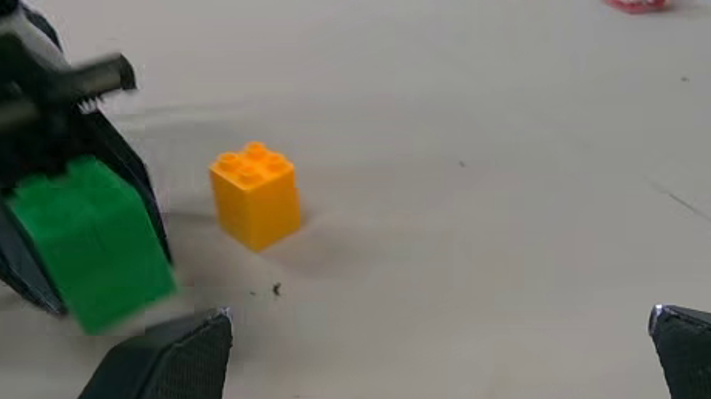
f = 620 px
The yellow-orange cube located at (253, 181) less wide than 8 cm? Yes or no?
yes
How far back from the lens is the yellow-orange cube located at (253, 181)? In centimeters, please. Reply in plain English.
27.9 cm or so.
